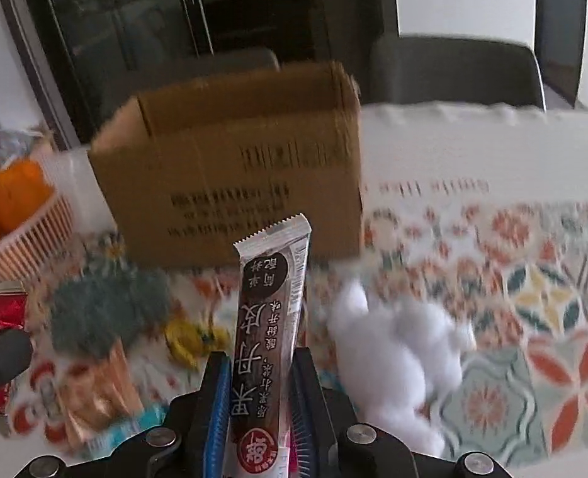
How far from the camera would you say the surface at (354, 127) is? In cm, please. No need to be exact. 28 cm
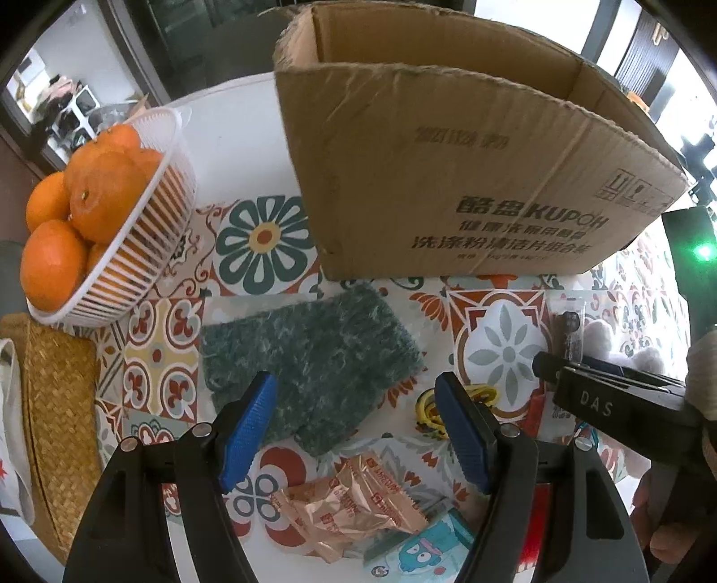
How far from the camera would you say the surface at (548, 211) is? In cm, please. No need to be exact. 11 cm
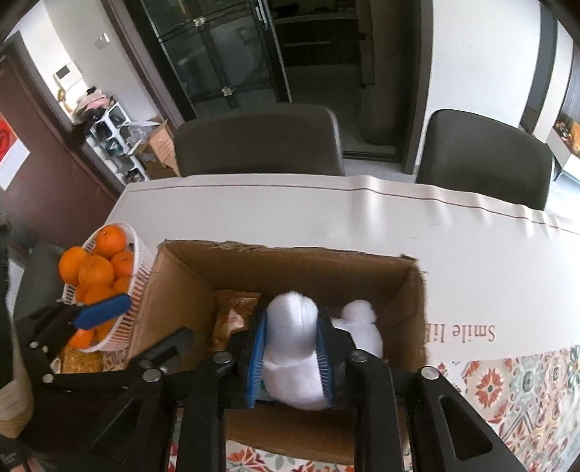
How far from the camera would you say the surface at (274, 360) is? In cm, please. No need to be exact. 11 cm
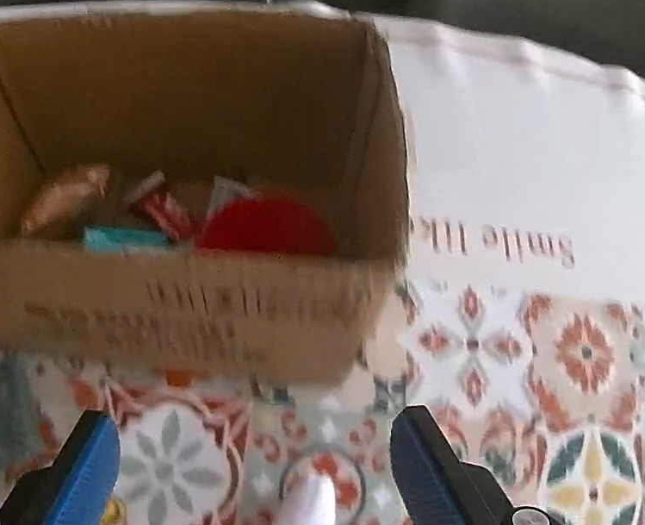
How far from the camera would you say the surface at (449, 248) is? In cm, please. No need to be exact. 37 cm
